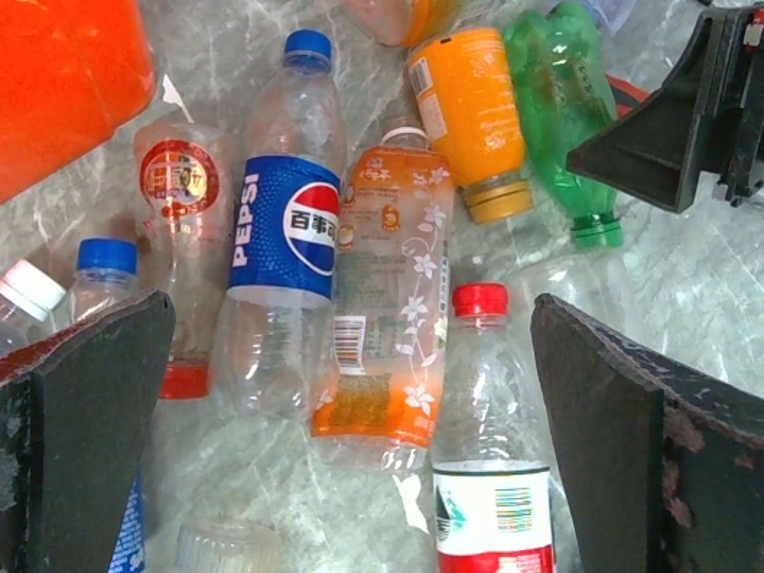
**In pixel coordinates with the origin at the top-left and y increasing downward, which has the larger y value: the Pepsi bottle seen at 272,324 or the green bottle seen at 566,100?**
The Pepsi bottle.

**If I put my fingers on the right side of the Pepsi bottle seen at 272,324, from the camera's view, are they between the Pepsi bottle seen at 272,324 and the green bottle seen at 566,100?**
Yes.

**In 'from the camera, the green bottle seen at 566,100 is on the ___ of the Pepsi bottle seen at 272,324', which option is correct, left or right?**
Right.

